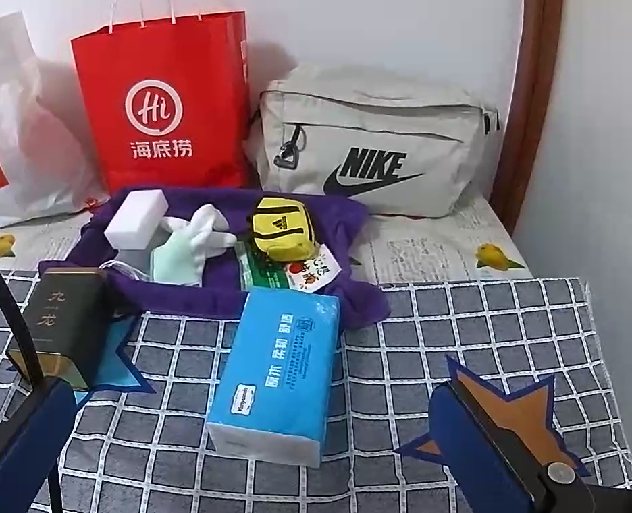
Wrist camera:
Query: Say the depth of the spot at pixel column 271, row 394. (in centimeters) Roughly is fine. Say it as you would aloud.
Result: Thirty-one centimetres.
Query: Tell me the distance from the viewpoint to the spot at pixel column 436, row 21. (in centimeters) Roughly is fine. Say it as you would aloud.
Result: Sixty centimetres.
Query: Please tell me the depth of the spot at pixel column 294, row 506 as seen from the camera. (in centimeters) Roughly is fine. Say it as you would aloud.
Result: Twenty-nine centimetres.
